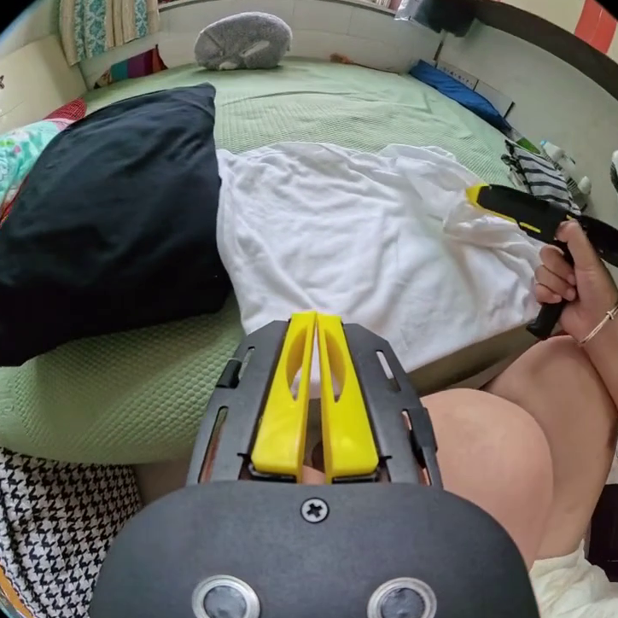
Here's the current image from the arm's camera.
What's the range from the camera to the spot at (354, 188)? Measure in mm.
373
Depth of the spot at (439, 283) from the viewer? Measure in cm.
30.6
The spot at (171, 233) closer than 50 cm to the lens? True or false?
true
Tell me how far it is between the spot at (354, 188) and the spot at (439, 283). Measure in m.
0.210
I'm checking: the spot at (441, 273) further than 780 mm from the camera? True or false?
false
